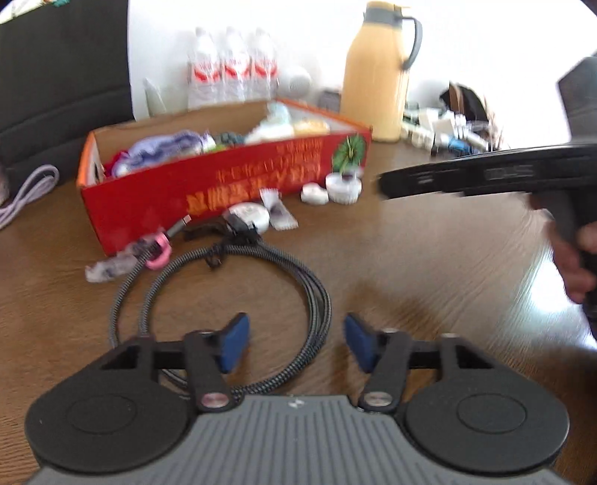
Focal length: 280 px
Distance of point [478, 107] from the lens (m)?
The camera is 0.771 metres from point [478, 107].

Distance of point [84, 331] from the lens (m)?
The camera is 0.152 metres from point [84, 331].

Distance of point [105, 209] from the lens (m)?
The camera is 0.184 metres from point [105, 209].

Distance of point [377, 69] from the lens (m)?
The camera is 0.447 metres from point [377, 69].

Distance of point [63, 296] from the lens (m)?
The camera is 0.172 metres from point [63, 296].

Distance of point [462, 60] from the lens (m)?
The camera is 0.832 metres from point [462, 60].

